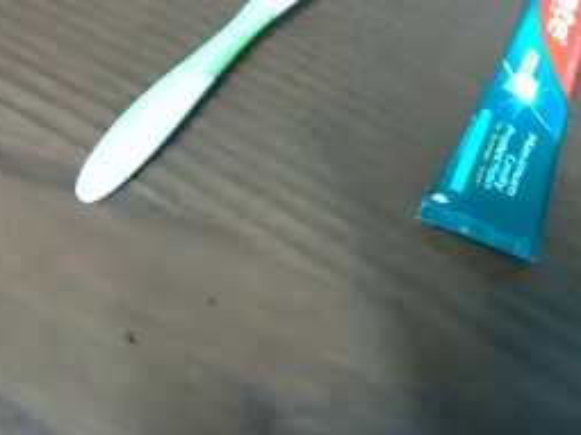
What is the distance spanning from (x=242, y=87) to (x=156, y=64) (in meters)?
0.03

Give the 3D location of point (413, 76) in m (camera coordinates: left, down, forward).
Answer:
(-0.039, -0.044, 0.230)

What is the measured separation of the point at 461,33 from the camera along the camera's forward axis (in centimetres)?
23.9

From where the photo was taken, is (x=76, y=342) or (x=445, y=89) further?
(x=445, y=89)

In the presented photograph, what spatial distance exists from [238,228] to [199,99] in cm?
4.3

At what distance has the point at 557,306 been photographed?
189mm

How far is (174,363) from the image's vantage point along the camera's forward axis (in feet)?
0.61

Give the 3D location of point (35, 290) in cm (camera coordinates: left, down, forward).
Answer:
(6.3, 1.9, 19.9)

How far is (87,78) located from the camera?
0.23 m

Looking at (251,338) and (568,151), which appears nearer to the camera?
(251,338)

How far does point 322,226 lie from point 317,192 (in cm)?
1.1

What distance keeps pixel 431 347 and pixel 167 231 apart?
0.08 meters

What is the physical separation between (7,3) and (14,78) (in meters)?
0.03

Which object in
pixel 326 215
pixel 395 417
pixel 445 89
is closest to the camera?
pixel 395 417

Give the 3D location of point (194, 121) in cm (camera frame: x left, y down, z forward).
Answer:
(2.6, -2.7, 22.4)

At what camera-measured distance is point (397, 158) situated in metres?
0.21

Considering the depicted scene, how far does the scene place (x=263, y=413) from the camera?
18.0 centimetres

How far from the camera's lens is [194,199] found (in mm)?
211

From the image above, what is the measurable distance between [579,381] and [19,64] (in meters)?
0.18

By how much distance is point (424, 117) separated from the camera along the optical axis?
22.2 centimetres

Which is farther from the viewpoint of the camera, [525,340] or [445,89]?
[445,89]

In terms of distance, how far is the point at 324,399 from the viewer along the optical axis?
18.0 cm

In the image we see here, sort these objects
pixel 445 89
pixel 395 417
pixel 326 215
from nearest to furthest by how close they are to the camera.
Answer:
pixel 395 417 < pixel 326 215 < pixel 445 89
